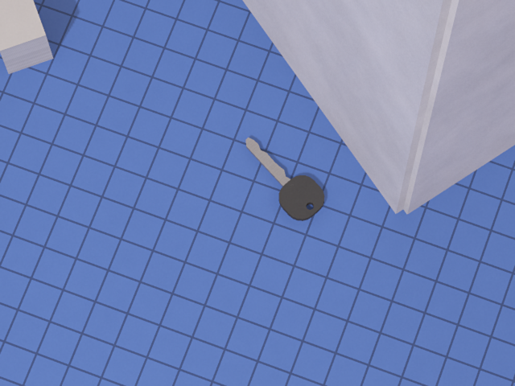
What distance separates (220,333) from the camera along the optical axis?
0.93m

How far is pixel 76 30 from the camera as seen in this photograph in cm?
98.4

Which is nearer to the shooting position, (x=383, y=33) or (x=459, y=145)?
(x=383, y=33)

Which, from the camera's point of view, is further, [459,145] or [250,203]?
[250,203]

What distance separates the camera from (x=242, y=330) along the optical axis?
935mm

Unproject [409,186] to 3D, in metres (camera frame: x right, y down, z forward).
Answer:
(0.076, -0.003, 0.914)

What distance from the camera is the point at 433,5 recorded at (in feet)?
2.28

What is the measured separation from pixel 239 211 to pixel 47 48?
133 millimetres

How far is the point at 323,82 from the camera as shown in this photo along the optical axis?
0.93m

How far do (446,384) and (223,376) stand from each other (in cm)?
11.3

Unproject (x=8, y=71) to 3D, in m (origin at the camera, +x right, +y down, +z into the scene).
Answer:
(-0.133, -0.065, 0.974)

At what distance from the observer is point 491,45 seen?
764 millimetres

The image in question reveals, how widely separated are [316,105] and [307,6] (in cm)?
10.9

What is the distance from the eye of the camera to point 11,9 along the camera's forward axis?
952 mm

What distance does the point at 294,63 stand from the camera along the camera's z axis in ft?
3.16

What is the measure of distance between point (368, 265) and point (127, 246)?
0.13 meters
